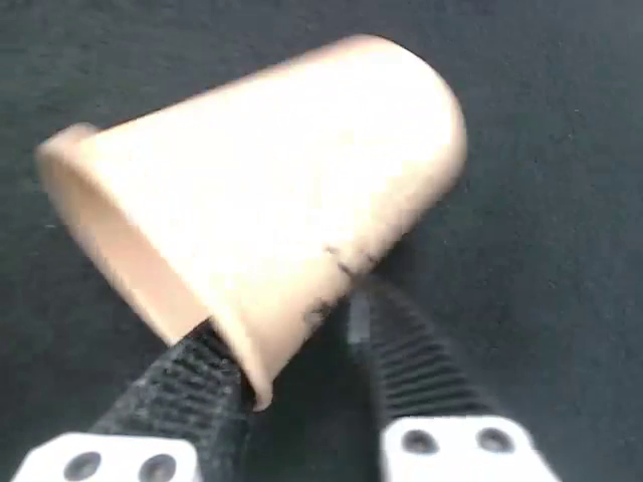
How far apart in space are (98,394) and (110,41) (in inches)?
4.79

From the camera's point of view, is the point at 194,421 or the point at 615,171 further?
the point at 615,171

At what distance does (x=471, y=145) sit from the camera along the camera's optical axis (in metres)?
0.201

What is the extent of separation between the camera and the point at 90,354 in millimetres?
137

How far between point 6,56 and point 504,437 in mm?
185

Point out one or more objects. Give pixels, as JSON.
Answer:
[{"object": "paper cup", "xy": [272, 192]}]

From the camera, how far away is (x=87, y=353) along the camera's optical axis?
0.449 feet

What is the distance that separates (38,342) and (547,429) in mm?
183

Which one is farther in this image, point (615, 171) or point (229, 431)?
point (615, 171)

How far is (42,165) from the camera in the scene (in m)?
0.147

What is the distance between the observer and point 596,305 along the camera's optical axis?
0.200 m

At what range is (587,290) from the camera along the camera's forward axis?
0.201 metres

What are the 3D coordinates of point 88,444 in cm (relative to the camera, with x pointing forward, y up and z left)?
(7.7, -3.4, 4.1)

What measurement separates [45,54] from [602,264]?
0.785 ft

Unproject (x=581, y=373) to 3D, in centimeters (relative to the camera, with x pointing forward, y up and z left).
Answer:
(19.0, -5.5, -10.4)

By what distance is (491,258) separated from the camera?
7.45 inches

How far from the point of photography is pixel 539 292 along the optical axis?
193 mm

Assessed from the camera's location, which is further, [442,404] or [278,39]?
[278,39]
